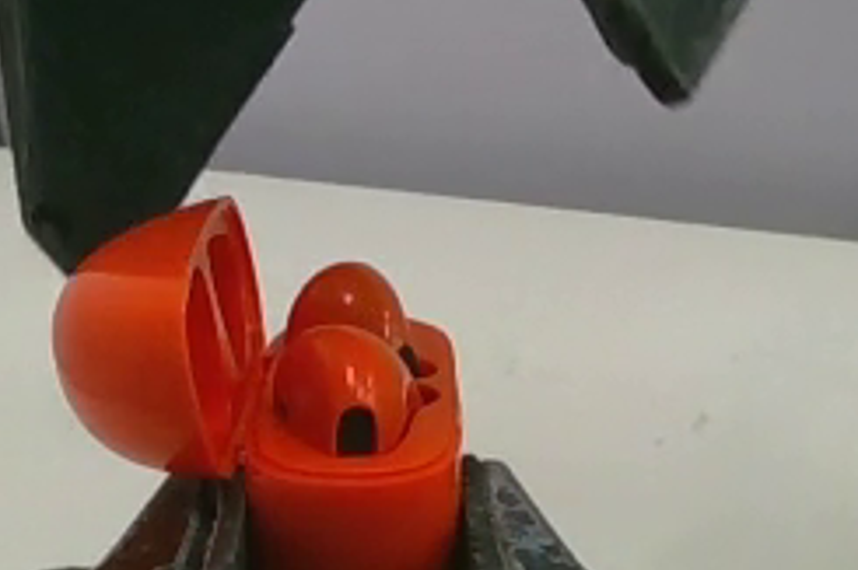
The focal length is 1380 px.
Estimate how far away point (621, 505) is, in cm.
55.8
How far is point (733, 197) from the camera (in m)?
0.808
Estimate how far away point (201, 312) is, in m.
0.131
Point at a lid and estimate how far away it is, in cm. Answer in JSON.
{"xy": [159, 319], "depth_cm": 12.3}
